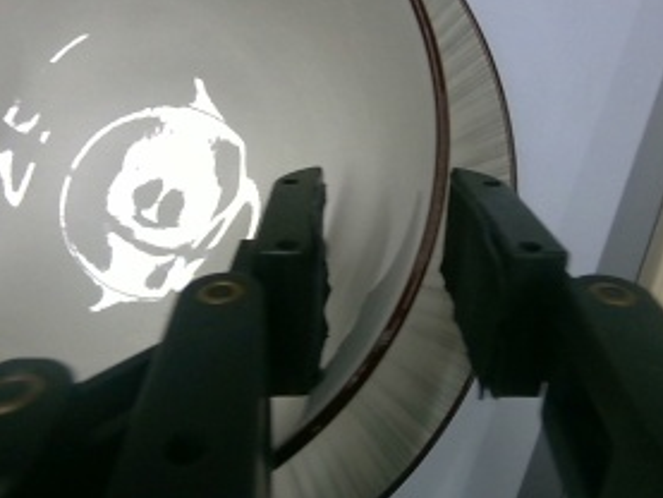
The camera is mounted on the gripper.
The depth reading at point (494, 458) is 0.14 m.
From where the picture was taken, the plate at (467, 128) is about 0.11 m away.
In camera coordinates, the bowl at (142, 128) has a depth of 0.15 m.
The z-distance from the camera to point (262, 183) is 0.14 m.
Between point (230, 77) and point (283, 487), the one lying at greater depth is point (230, 77).
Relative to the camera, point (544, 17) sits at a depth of 0.15 m.
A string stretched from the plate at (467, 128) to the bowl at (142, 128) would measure 0.09 m.
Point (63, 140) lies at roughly 0.15 m from the camera.
